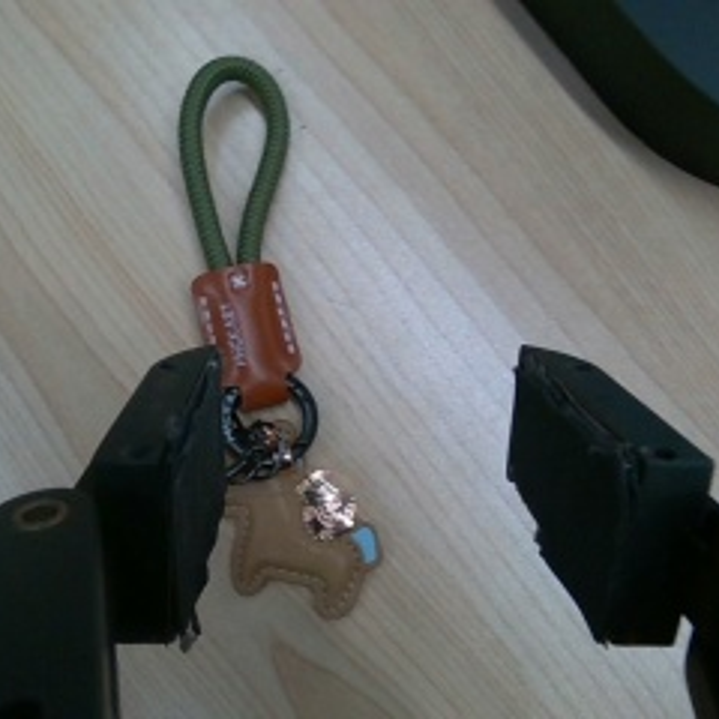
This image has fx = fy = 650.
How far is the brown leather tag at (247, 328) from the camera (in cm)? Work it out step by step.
True size ~ 4.0 cm
Opposite edges: (230, 266), (268, 405)
Apparent size = sqrt((268 - 230)**2 + (405 - 266)**2) = 144 px
Distance from the camera = focal length * true size / apparent size = 650 * 4.0 / 144 = 18.1 cm
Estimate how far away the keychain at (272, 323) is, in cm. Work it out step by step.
True size ~ 15.4 cm
Opposite edges: (235, 59), (309, 587)
Apparent size = sqrt((309 - 235)**2 + (587 - 59)**2) = 533 px
Distance from the camera = focal length * true size / apparent size = 650 * 15.4 / 533 = 18.8 cm
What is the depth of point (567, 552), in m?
0.082
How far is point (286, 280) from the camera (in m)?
0.194
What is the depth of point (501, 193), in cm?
19.8
